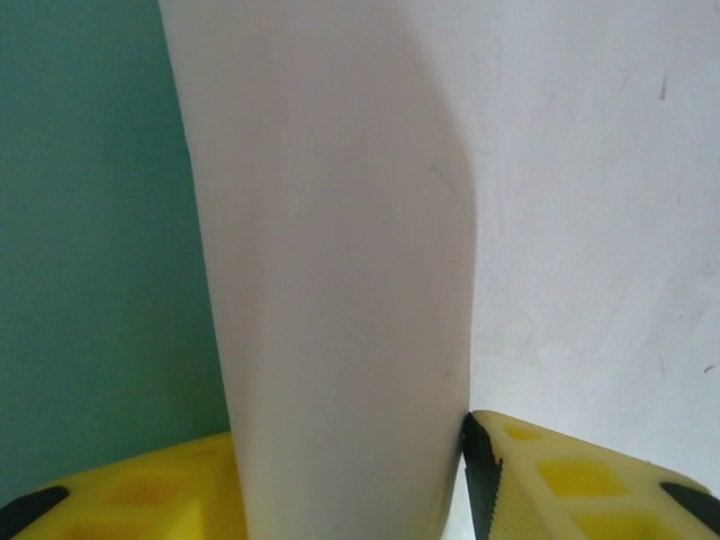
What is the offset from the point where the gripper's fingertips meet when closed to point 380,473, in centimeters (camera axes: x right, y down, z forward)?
(0.3, 0.0, -1.7)

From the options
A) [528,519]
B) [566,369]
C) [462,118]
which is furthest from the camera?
[566,369]

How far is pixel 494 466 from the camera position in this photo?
0.243ft

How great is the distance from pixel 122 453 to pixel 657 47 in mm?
139

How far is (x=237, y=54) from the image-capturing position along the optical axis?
0.07 metres

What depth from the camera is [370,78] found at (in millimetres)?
73

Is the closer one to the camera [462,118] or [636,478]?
[636,478]

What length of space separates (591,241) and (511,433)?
53 mm

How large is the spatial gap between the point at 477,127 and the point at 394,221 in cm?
2.8

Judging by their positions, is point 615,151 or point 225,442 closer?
point 225,442

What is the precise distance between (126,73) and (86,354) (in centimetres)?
4.6

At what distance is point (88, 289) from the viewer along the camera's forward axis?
0.07 metres

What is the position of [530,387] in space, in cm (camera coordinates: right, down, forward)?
(4.5, 3.0, 11.2)

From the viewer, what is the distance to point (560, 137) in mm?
95

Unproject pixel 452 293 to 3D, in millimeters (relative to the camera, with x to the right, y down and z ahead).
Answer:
(20, 4, 89)

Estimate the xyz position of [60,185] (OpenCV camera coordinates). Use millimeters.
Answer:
(-44, -13, 66)

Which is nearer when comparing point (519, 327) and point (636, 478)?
point (636, 478)

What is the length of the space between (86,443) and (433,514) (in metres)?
0.07

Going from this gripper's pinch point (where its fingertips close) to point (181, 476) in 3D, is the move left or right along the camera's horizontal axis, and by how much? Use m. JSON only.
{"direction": "left", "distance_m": 0.028}

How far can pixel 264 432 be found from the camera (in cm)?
7.1

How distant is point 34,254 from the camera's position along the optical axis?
0.07 metres

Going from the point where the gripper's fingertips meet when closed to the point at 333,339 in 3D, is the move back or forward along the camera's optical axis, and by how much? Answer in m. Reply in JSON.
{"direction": "back", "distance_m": 0.021}

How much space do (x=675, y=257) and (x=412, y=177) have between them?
87 millimetres

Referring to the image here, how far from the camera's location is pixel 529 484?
0.205 feet

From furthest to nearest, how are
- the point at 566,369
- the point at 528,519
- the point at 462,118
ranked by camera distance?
1. the point at 566,369
2. the point at 462,118
3. the point at 528,519

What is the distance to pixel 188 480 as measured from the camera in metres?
0.07

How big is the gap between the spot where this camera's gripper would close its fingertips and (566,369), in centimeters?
5.9
